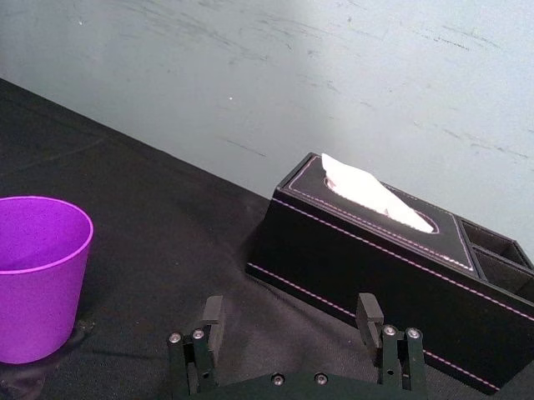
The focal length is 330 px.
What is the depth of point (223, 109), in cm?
70.3
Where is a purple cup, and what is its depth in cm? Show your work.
Location: (45, 232)
Edges: (46, 197), (46, 356)
Apparent size = 356 - 197 = 159 px
True size ≈ 9.4 cm
Distance = focal length × true size / apparent size = 330 × 9.4 / 159 = 19.5 cm
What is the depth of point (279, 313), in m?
0.283
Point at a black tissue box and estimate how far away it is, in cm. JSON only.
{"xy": [456, 282], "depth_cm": 24.7}
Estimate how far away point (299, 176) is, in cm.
30.6
